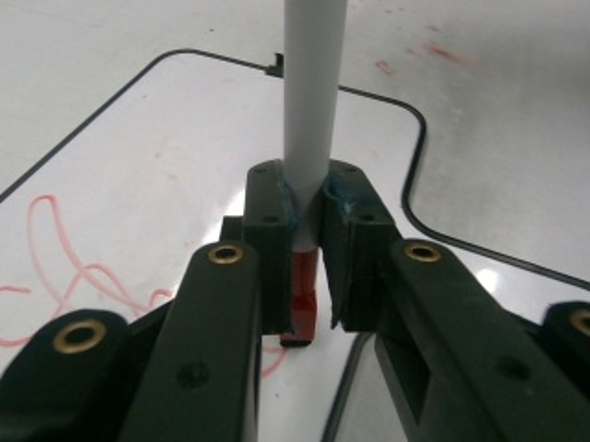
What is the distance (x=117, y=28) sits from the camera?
264 millimetres

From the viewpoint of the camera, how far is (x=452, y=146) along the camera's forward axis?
8.10 inches

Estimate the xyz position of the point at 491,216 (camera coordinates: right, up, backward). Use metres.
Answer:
(0.086, 0.002, -0.178)

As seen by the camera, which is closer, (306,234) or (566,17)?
(306,234)

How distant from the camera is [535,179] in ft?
0.639

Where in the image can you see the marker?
(308, 111)

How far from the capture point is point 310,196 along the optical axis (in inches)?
3.84

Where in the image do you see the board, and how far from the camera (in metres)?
[166,157], 0.185 metres

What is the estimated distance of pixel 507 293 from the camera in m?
0.151

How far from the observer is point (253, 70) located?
0.233 metres

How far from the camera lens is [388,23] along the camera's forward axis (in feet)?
0.935

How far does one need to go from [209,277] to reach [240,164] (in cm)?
12.2

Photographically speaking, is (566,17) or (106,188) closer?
(106,188)

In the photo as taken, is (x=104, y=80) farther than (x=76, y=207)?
Yes

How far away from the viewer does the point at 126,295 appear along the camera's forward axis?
0.141 meters

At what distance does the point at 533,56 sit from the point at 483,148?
0.367 ft

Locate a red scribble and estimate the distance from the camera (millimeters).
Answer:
(82, 269), 147 millimeters

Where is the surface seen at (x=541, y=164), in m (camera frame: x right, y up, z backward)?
(0.121, 0.028, -0.201)

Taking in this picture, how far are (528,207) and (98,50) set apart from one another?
258 mm

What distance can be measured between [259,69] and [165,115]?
6.4 centimetres
